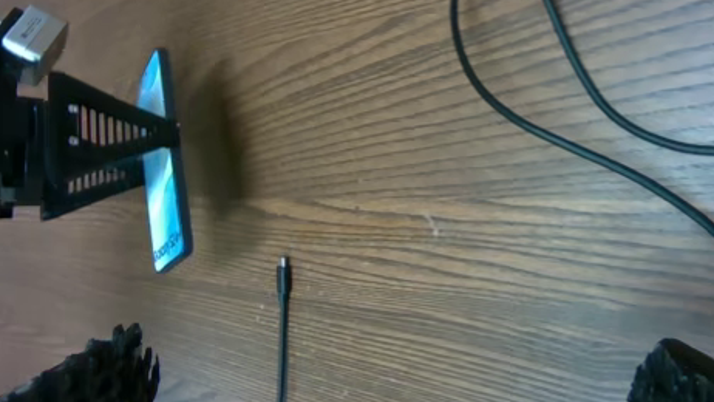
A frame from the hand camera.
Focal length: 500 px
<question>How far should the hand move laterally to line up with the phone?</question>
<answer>left by 16.6 cm</answer>
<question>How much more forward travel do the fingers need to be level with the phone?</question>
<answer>23.1 cm</answer>
